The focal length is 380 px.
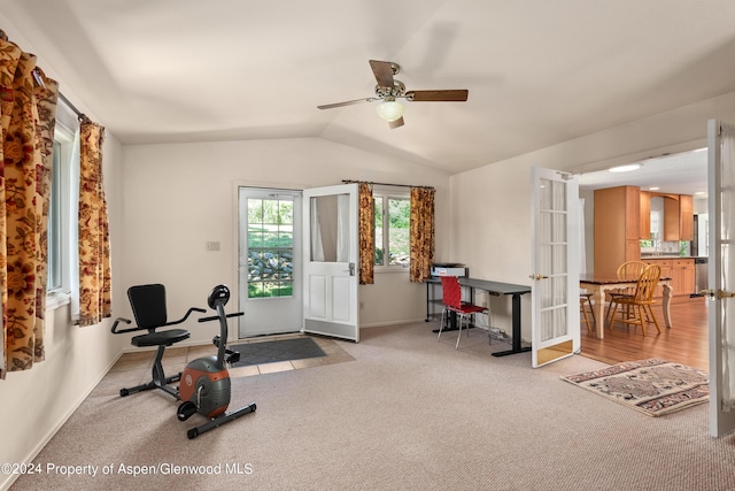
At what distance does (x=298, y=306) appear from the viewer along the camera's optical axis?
5.32m

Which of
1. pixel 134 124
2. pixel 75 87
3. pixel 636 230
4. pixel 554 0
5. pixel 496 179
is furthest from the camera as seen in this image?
pixel 636 230

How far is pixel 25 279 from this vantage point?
1807 mm

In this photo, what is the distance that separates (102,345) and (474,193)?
490 cm

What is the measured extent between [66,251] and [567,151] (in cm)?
486

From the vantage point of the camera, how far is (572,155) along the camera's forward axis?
4141 mm

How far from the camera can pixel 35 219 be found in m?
1.84

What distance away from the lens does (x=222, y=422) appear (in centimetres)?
257

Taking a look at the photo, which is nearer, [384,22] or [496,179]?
[384,22]

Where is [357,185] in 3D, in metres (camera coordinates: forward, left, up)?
(4.88, 0.13, 0.77)

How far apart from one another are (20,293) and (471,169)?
522 centimetres

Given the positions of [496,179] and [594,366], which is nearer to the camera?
[594,366]

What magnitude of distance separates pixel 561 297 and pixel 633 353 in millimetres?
1036

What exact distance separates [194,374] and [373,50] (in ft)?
8.76

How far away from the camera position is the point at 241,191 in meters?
4.98

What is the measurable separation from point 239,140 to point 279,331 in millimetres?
2597

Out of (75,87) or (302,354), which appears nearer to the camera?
(75,87)

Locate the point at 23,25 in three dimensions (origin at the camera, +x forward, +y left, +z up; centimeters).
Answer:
(197, 180, 115)

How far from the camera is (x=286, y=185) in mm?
5102

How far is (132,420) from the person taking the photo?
268cm

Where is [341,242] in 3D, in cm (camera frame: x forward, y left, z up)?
(496, 34, 5)

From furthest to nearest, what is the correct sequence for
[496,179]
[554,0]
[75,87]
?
[496,179] → [75,87] → [554,0]

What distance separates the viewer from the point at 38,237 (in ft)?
6.27
